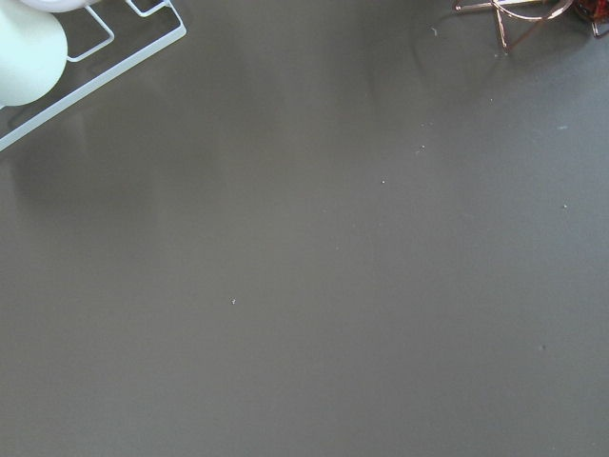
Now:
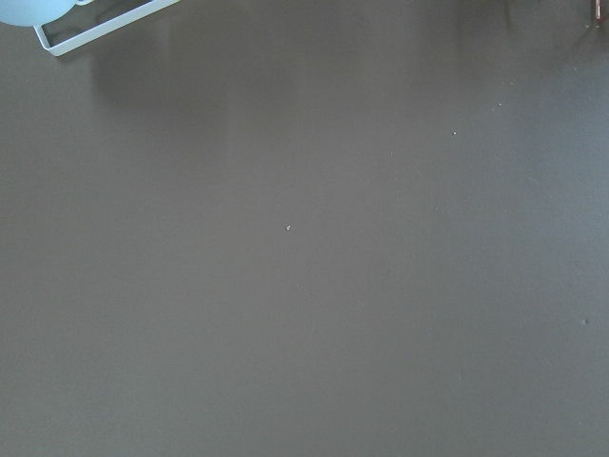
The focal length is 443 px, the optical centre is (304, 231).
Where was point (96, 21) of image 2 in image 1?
[10, 127]
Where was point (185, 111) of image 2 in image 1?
[111, 202]
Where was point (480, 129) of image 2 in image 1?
[407, 174]
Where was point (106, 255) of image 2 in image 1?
[53, 359]
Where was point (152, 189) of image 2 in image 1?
[90, 285]
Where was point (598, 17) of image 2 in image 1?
[504, 45]
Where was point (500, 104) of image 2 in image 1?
[423, 145]
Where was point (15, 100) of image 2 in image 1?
out of view
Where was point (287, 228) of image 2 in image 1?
[233, 301]
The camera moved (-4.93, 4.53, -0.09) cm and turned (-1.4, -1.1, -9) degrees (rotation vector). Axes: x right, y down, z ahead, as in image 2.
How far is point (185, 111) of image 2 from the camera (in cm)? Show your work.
Same point in image 1: (111, 202)
Lens distortion: small
With the camera's turn undone = (111, 202) rotated by (1.4, 1.1, 9) degrees = (128, 162)
Disparity in x = 128 - 185 = -57 px
Pixels from centre = 128 - 304 = -176 px
Depth = (focal length × move right - pixels from centre × move ahead) / disparity = (443 × (-4.93) - (-176) × (-0.09)) / (-57) = (-2183.99 - 15.84) / (-57) = -2199.83 / (-57) = 38.6 cm
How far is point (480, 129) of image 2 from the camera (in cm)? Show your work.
Same point in image 1: (407, 174)
Lens distortion: small
With the camera's turn undone = (407, 174) rotated by (1.4, 1.1, 9) degrees = (425, 180)
Disparity in x = 425 - 480 = -55 px
Pixels from centre = 425 - 304 = 121 px
Depth = (focal length × move right - pixels from centre × move ahead) / disparity = (443 × (-4.93) - 121 × (-0.09)) / (-55) = (-2183.99 - (-10.89)) / (-55) = -2173.1 / (-55) = 39.5 cm
